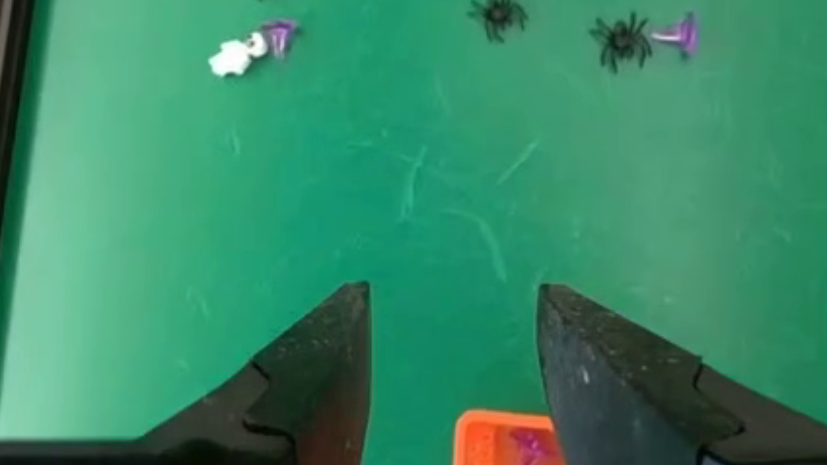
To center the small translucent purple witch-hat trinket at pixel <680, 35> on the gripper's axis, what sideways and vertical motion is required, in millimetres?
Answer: 136 mm right, 24 mm up
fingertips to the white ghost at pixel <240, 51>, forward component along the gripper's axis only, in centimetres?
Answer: Roughly 28.8 cm
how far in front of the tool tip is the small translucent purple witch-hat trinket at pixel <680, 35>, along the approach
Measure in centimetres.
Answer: Roughly 24.1 cm
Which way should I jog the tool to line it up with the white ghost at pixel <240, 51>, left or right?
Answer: Left
